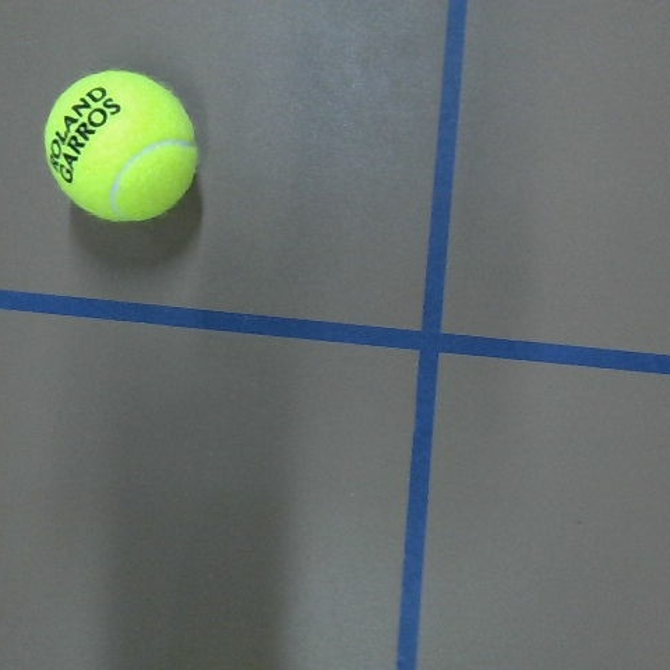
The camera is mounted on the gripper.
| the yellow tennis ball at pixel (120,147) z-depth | 27.8cm |
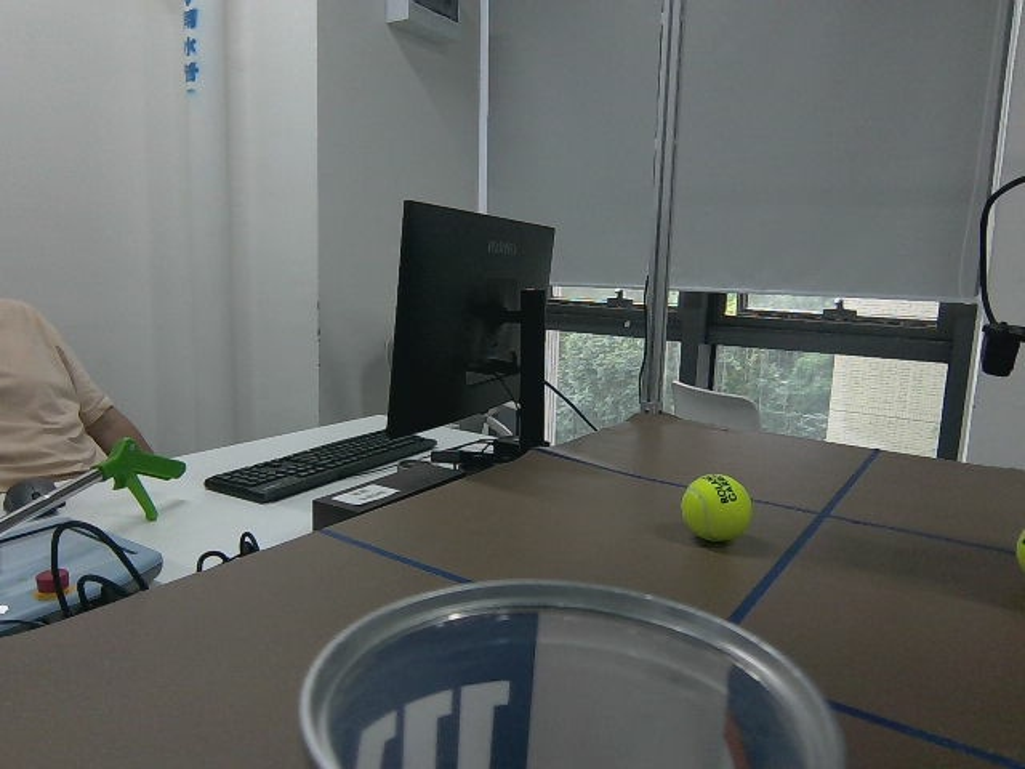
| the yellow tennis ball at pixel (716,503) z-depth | 77.6cm |
